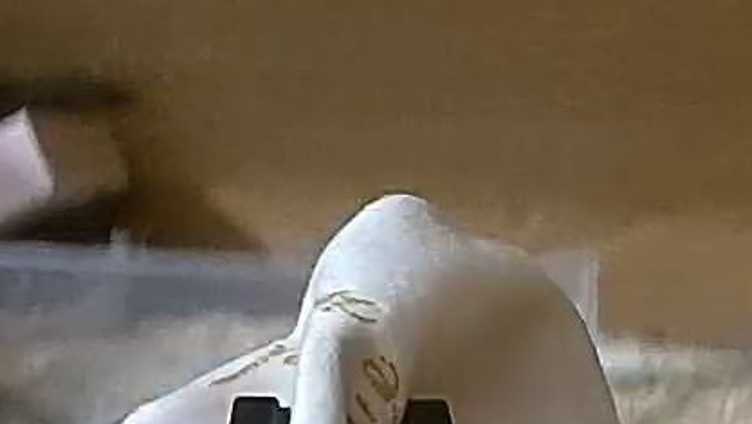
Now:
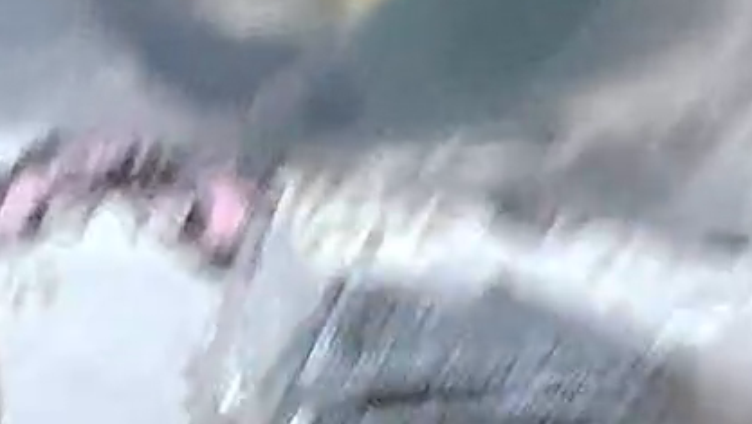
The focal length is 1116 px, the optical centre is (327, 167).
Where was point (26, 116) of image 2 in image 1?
out of view
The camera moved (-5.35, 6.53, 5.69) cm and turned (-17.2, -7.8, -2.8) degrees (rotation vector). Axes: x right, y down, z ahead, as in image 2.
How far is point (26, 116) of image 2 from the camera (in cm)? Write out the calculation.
Same point in image 1: out of view, so can't triangulate
Estimated depth ≈ 28.1 cm
